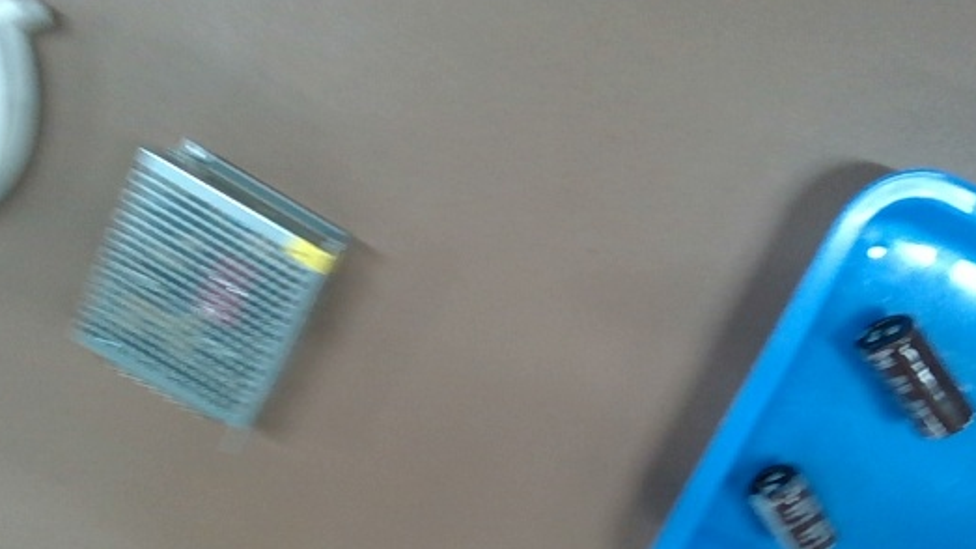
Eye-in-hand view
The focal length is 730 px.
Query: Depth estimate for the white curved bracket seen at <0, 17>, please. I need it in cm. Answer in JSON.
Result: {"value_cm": 34.7}
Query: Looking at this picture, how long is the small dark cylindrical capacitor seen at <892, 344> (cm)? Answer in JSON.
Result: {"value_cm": 6.8}
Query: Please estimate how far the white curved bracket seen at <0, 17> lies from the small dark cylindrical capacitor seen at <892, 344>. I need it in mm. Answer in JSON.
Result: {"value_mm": 461}
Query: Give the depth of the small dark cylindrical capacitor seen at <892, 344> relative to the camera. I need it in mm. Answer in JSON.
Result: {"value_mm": 351}
